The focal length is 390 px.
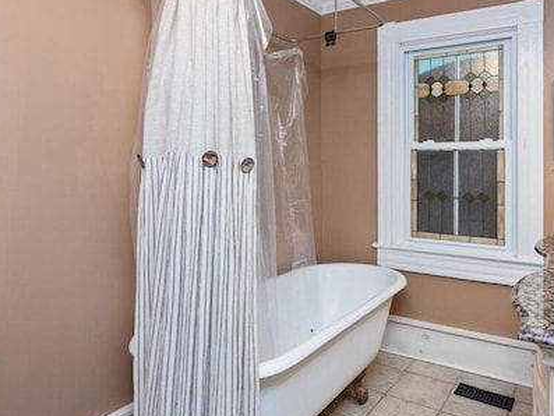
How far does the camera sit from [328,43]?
235 cm

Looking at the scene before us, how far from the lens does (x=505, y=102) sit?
2.25 m

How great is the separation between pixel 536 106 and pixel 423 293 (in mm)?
1379

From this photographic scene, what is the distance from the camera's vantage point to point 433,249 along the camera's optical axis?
2593 mm

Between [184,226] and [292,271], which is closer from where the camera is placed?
[184,226]

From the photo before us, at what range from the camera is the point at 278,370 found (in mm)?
1446

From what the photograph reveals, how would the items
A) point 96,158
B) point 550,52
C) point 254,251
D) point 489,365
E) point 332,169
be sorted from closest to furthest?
point 254,251
point 96,158
point 550,52
point 489,365
point 332,169

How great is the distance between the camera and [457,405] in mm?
2149

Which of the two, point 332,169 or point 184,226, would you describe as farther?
point 332,169

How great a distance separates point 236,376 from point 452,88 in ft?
7.06

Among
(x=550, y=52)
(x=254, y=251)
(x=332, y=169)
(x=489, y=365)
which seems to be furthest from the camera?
(x=332, y=169)

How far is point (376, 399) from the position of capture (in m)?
2.25

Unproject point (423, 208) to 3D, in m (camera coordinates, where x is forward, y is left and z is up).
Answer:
(2.67, -1.03, 0.00)

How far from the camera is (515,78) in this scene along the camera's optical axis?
2178mm

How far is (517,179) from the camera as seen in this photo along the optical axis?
7.31ft

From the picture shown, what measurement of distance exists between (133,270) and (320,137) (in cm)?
169

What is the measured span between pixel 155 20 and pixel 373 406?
85.4 inches

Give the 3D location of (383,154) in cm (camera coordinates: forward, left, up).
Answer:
(268, -75, 38)

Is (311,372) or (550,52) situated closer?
(311,372)

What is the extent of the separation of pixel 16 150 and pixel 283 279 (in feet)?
3.88

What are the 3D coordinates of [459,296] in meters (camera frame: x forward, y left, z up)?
(2.49, -1.19, -0.57)

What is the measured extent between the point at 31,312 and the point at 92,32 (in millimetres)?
1084

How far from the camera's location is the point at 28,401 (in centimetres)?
158
